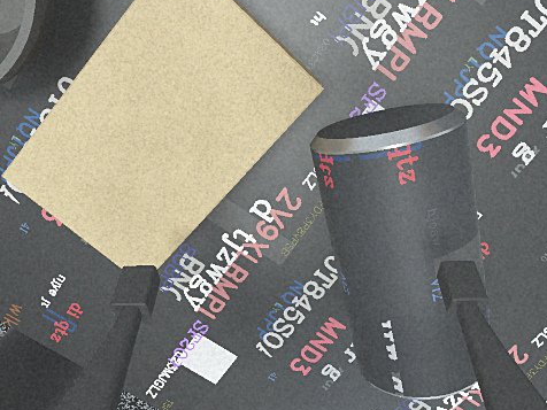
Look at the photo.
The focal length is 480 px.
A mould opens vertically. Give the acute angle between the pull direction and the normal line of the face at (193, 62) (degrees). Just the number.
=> 0
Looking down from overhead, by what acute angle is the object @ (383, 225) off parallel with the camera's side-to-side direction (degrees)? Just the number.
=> 77
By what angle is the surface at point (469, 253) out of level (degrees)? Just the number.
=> 43
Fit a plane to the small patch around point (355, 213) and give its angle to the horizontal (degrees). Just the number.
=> 38
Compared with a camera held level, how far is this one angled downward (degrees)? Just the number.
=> 72
